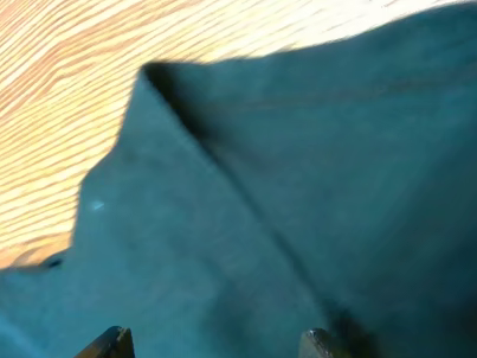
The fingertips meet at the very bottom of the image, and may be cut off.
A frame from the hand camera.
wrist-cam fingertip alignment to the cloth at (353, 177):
Right 4.6 cm, then up 2.8 cm
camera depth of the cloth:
12.6 cm
